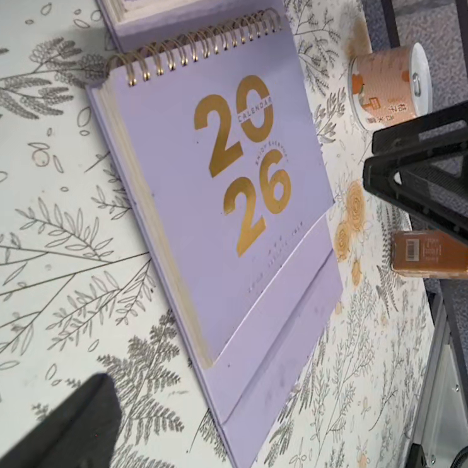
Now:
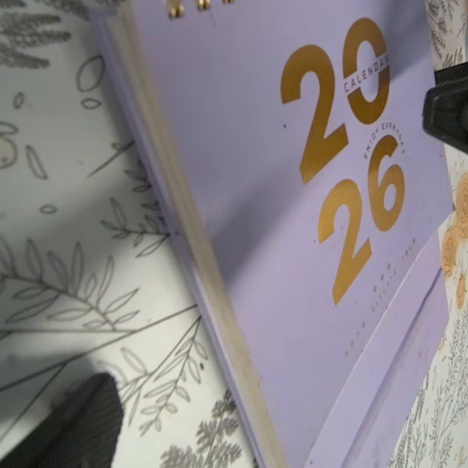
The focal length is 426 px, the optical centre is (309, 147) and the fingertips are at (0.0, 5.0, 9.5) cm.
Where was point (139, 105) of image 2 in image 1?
[114, 134]
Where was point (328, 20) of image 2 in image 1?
[224, 79]
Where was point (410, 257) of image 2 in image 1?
[299, 234]
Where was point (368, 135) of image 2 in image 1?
[258, 149]
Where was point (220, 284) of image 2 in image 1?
[164, 241]
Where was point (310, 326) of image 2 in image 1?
[220, 268]
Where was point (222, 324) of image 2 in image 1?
[166, 266]
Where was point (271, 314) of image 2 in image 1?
[194, 256]
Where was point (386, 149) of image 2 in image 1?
[273, 158]
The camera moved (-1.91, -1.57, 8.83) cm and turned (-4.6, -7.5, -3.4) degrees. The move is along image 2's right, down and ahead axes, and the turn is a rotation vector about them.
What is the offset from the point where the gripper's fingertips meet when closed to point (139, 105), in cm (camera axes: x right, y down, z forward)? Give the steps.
Match in image 1: (114, 134)
Lens distortion: small
Corrected for the turn = (114, 134) rotated by (4.6, 7.5, 3.4) degrees = (179, 92)
Parallax in x = 179 - 139 = 40 px
Pixels from centre = 179 - 309 = -130 px
Depth = (focal length * move right - pixels from centre * move ahead) / parallax = (426 * (-1.91) - (-130) * 8.83) / 40 = (-813.66 - (-1147.9)) / 40 = 334.24 / 40 = 8.4 cm
Right of the camera = (x - centre x) * depth / focal length = (139 - 309) * 8.4 / 426 = -3.4 cm
Down from the camera = (y - centre y) * depth / focal length = (105 - 147) * 8.4 / 426 = -0.8 cm
From the fingertips = (right, down, depth) - fingertips = (-3.4, -0.8, 8.4) - (0.0, 5.0, 9.5) = (-3.4, -5.8, -1.1) cm
Would the fingertips close on that exact spot? no
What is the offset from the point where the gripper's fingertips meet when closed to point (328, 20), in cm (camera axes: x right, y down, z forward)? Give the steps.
Match in image 1: (224, 79)
Lens distortion: small
Corrected for the turn = (224, 79) rotated by (4.6, 7.5, 3.4) degrees = (285, 42)
Parallax in x = 285 - 328 = -43 px
Pixels from centre = 285 - 309 = -24 px
Depth = (focal length * move right - pixels from centre * move ahead) / parallax = (426 * (-1.91) - (-24) * 8.83) / (-43) = (-813.66 - (-211.92)) / (-43) = -601.74 / (-43) = 14.0 cm
Right of the camera ≈ 0.7 cm
Down from the camera ≈ -3.9 cm
From the fingertips = (right, down, depth) - fingertips = (0.7, -3.9, 14.0) - (0.0, 5.0, 9.5) = (0.7, -8.9, 4.5) cm
Would the fingertips close on that exact spot? no
